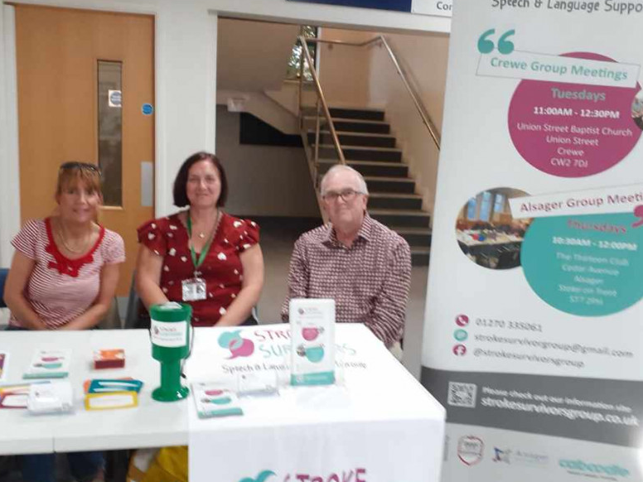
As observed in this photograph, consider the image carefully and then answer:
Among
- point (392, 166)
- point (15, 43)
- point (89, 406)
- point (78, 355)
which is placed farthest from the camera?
point (392, 166)

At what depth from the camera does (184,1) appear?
361cm

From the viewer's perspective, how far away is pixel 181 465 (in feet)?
6.63

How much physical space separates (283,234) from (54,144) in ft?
13.3

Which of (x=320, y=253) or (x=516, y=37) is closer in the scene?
(x=516, y=37)

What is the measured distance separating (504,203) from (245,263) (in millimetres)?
1063

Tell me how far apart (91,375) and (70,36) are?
269 cm

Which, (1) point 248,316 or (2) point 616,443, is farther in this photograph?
(1) point 248,316

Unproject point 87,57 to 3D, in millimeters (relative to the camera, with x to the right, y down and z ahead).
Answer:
(-1413, -1108, 3589)

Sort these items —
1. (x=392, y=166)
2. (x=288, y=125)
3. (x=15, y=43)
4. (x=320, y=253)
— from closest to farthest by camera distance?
(x=320, y=253) < (x=15, y=43) < (x=392, y=166) < (x=288, y=125)

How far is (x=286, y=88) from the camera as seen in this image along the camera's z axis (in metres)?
8.05

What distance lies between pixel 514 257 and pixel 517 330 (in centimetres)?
24

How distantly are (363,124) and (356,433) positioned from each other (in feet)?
21.3

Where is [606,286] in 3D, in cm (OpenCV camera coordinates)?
(89, 14, 188)

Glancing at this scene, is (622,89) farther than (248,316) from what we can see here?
No

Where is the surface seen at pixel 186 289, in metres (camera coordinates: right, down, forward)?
(-0.53, 0.19, 2.34)

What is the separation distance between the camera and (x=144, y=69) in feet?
12.0

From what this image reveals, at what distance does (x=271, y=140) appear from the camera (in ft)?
28.3

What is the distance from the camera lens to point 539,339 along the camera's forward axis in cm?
193

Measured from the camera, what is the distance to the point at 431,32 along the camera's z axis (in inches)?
158

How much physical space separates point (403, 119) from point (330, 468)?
20.6ft

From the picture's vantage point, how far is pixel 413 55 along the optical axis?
6790mm

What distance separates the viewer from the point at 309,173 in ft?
28.8
